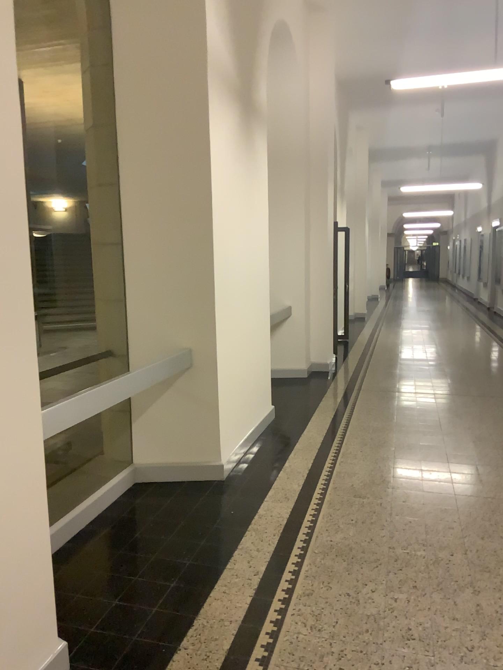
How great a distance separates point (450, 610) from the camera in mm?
2463

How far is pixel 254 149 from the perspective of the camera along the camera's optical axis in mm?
4871

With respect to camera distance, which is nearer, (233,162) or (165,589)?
(165,589)

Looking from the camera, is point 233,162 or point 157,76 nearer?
point 157,76

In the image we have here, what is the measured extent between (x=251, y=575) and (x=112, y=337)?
1.96 m

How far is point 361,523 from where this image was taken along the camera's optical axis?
326 centimetres

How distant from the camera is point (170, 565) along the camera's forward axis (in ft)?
9.30

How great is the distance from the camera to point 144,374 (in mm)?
3137

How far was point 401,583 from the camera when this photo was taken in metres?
2.66

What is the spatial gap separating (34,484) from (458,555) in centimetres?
217

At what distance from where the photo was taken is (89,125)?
12.3ft

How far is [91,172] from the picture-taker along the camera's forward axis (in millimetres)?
3809

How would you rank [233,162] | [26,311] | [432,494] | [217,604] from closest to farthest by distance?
1. [26,311]
2. [217,604]
3. [432,494]
4. [233,162]

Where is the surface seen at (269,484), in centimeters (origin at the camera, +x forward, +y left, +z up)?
(384, -13, -108)

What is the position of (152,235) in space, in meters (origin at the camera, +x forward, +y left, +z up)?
(3.78, 0.67, 0.63)

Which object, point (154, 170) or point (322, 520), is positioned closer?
point (322, 520)

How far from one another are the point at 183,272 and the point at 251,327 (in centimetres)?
124

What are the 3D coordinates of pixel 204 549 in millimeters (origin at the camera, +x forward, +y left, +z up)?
(2986, 247, -1194)

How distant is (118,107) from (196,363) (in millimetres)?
1801

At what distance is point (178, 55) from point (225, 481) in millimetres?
2882

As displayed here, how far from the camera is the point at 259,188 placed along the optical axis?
4992 mm

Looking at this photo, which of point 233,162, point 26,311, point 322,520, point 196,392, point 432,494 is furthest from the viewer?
point 233,162

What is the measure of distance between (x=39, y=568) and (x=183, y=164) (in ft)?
8.62
